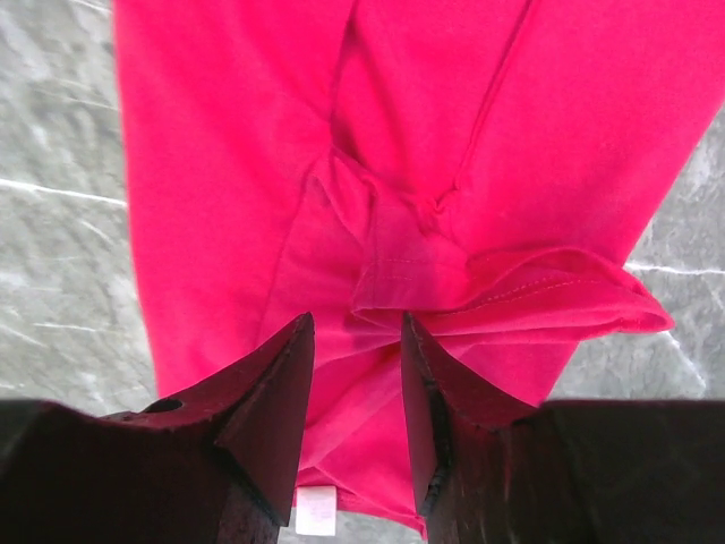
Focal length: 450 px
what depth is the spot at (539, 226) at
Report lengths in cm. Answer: 19.9 cm.
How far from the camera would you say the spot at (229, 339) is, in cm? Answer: 21.0 cm.
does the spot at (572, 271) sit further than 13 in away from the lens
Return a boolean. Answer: False
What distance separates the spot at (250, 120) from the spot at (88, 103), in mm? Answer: 65 mm.
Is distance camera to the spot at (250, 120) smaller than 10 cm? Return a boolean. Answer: False
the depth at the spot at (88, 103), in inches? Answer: 6.9 in.
